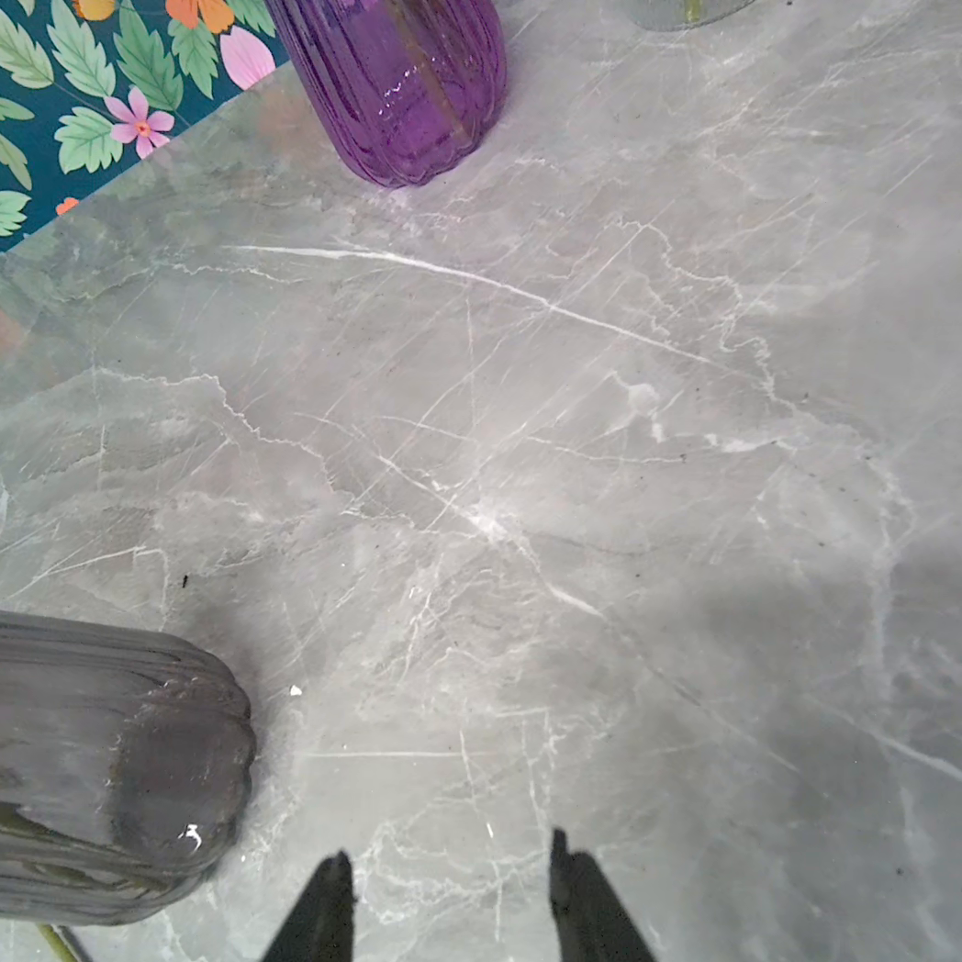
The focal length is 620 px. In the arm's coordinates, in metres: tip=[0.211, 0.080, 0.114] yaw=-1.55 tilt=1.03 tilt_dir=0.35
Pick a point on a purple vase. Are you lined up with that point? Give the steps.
Purple vase: at (400, 66)
Going straight down, the gripper lands at: (622, 878)
Offset right in the image ~ -0.049 m
Offset up in the image ~ 0.336 m
Image right, in the arm's axes = (cos(yaw), sin(yaw)) = (cos(-1.55), sin(-1.55)) = (0.021, -1.000)
Image up, in the arm's axes = (-sin(yaw), cos(yaw)) = (1.000, 0.021)
Move = offset right * image right + offset up * image up = -0.049 * (0.021, -1.000) + 0.336 * (1.000, 0.021) = (0.335, 0.056) m
New position = tip + move = (0.211, 0.080) + (0.335, 0.056) = (0.546, 0.136) m
Length of the move = sqrt(0.335**2 + 0.056**2) = 0.340 m
Lined up (within 0.02 m)? 0.340 >= 0.02, so no
